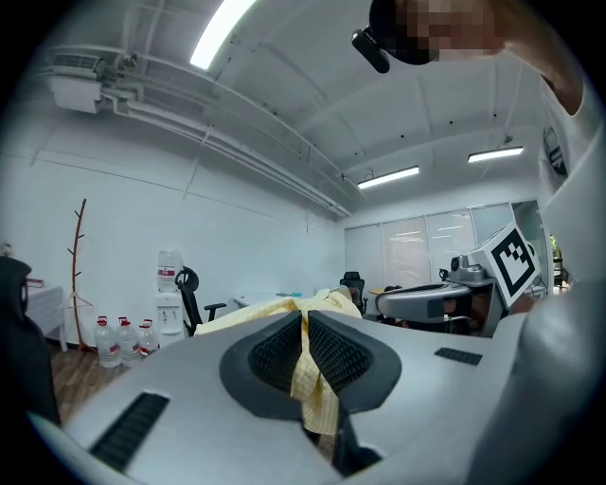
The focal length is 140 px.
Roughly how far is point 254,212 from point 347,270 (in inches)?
109.76

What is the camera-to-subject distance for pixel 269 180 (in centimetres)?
256.6

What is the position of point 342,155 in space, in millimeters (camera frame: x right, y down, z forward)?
(850, -1942, 2901)

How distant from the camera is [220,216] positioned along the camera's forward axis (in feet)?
6.034

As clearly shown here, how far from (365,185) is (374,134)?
3.425 ft

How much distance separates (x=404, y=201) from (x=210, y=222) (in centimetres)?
393.3

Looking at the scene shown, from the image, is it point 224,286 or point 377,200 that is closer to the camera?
point 224,286

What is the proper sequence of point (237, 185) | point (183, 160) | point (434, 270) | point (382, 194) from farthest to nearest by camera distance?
1. point (382, 194)
2. point (434, 270)
3. point (237, 185)
4. point (183, 160)

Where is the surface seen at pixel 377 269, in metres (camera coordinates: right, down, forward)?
(1.758, 0.677, 3.219)

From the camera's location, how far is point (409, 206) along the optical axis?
9.455 feet

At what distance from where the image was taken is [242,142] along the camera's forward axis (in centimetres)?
206.0

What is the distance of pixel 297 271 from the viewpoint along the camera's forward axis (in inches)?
111.58

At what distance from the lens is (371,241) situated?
3415mm

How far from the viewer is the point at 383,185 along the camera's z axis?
334.6cm

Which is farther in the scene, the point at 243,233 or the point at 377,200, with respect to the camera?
the point at 377,200

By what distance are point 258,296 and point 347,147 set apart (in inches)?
129.74

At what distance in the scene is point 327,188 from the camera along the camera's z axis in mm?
3595

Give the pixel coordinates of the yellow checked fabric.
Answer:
(318, 378)
